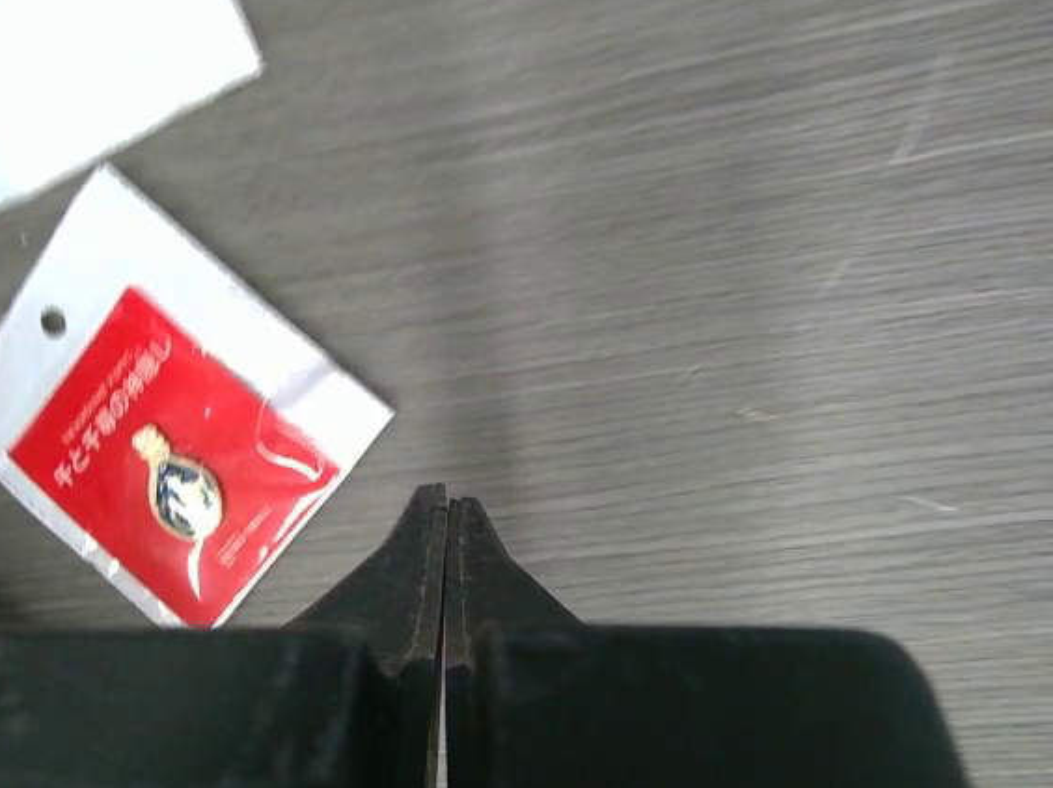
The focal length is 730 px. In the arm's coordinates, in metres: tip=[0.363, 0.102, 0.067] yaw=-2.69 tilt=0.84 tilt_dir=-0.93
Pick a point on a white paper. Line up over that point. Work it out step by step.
White paper: pixel (12, 79)
Spot straight below the gripper: (486, 479)
Offset right in the picture ≈ -0.136 m
Offset up in the picture ≈ 0.112 m
Picture right, in the arm's axes = (cos(yaw), sin(yaw)) = (cos(-2.69), sin(-2.69)) = (-0.900, -0.436)
Picture up, in the arm's axes = (-sin(yaw), cos(yaw)) = (0.436, -0.900)
Move = offset right × picture right + offset up × picture up = -0.136 × (-0.900, -0.436) + 0.112 × (0.436, -0.900) = (0.171, -0.042) m
New position = tip + move = (0.363, 0.102) + (0.171, -0.042) = (0.534, 0.060) m
Length of the move = √(0.171² + (-0.042)²) = 0.176 m
Lined up already (within 0.02 m)? 0.176 ≥ 0.02, so no
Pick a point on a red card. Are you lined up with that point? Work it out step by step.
Red card: pixel (198, 548)
Spot straight below the gripper: (486, 479)
Offset right in the picture ≈ -0.083 m
Offset up in the picture ≈ -0.023 m
Picture right, in the arm's axes = (cos(yaw), sin(yaw)) = (cos(-2.69), sin(-2.69)) = (-0.900, -0.436)
Picture up, in the arm's axes = (-sin(yaw), cos(yaw)) = (0.436, -0.900)
Move = offset right × picture right + offset up × picture up = -0.083 × (-0.900, -0.436) + (-0.023) × (0.436, -0.900) = (0.065, 0.057) m
New position = tip + move = (0.363, 0.102) + (0.065, 0.057) = (0.428, 0.159) m
Length of the move = √(0.065² + 0.057²) = 0.086 m
Lined up (within 0.02 m)? 0.086 ≥ 0.02, so no
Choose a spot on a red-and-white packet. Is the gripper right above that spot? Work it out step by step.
Red-and-white packet: pixel (144, 403)
Spot straight below the gripper: (486, 479)
Offset right in the picture ≈ -0.099 m
Offset up in the picture ≈ 0.019 m
Picture right, in the arm's axes = (cos(yaw), sin(yaw)) = (cos(-2.69), sin(-2.69)) = (-0.900, -0.436)
Picture up, in the arm's axes = (-sin(yaw), cos(yaw)) = (0.436, -0.900)
Move = offset right × picture right + offset up × picture up = -0.099 × (-0.900, -0.436) + 0.019 × (0.436, -0.900) = (0.097, 0.026) m
New position = tip + move = (0.363, 0.102) + (0.097, 0.026) = (0.460, 0.128) m
Length of the move = √(0.097² + 0.026²) = 0.100 m
Lined up (within 0.02 m)? 0.100 ≥ 0.02, so no
